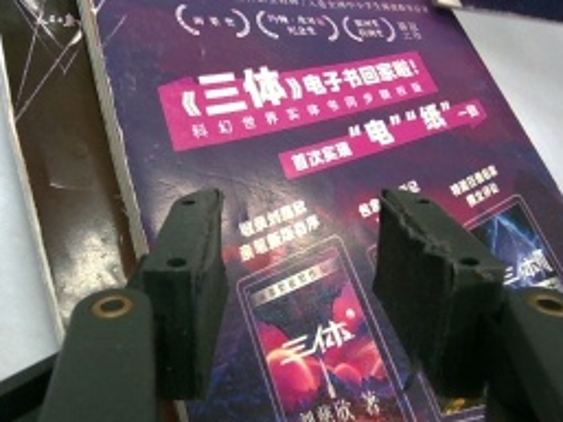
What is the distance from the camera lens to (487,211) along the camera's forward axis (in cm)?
19.2

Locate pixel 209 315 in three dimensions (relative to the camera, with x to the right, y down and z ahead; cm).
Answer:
(-1.3, 1.8, 8.3)

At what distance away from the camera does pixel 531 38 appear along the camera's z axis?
0.29 metres

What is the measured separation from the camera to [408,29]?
0.718 feet

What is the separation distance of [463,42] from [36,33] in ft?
0.62

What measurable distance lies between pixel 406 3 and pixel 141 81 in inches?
5.65

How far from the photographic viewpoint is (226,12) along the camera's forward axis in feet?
0.58

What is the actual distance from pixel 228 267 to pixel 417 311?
0.07 meters

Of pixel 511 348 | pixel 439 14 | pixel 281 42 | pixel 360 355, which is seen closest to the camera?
pixel 511 348

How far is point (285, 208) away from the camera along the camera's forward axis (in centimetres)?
15.4

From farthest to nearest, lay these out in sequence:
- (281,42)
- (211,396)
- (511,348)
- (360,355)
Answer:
(281,42) → (360,355) → (211,396) → (511,348)

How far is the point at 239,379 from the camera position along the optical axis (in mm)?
127

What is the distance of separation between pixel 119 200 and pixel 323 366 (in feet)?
0.25

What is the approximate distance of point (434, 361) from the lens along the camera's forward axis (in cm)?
7.9

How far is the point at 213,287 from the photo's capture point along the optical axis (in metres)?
0.09

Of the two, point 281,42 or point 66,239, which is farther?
point 281,42

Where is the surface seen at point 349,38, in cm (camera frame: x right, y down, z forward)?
(2.9, -7.4, 20.0)

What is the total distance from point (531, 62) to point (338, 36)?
0.15 m

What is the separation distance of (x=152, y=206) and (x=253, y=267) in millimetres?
34

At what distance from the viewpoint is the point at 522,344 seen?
6.4 cm

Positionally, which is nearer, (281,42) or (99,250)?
(99,250)

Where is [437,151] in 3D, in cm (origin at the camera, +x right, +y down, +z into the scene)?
(6.3, -2.4, 19.4)

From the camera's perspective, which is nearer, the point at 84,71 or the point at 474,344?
the point at 474,344
